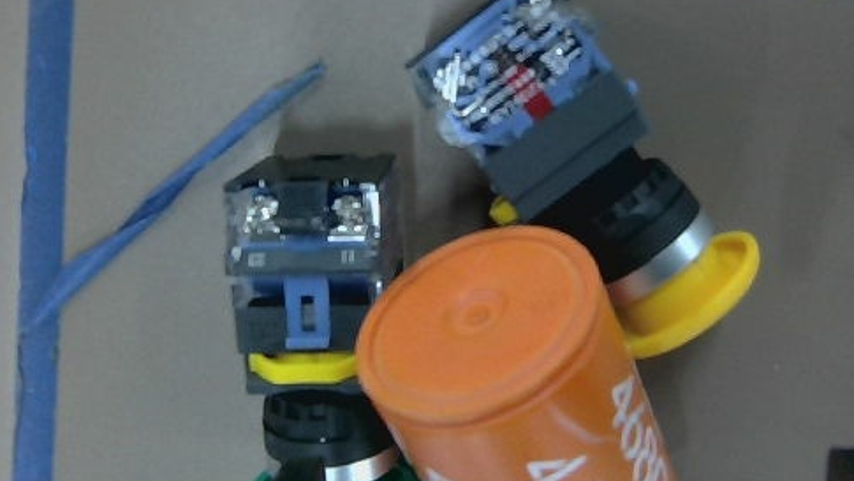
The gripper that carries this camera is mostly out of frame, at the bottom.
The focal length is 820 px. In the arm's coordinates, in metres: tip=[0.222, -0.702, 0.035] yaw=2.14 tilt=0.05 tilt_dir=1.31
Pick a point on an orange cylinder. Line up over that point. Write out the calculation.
Orange cylinder: at (499, 374)
Spot straight below the gripper: (570, 472)
Offset right in the picture: about -0.013 m
Offset up in the picture: about 0.031 m
Picture right, in the arm's axes = (cos(yaw), sin(yaw)) = (cos(2.14), sin(2.14)) = (-0.539, 0.842)
Picture up, in the arm's axes = (-sin(yaw), cos(yaw)) = (-0.842, -0.539)
Move = offset right * picture right + offset up * picture up = -0.013 * (-0.539, 0.842) + 0.031 * (-0.842, -0.539) = (-0.019, -0.028) m
New position = tip + move = (0.222, -0.702) + (-0.019, -0.028) = (0.203, -0.730) m
Distance to move = sqrt((-0.019)^2 + (-0.028)^2) = 0.034 m
Lined up before moving (within 0.02 m)? 0.034 >= 0.02, so no
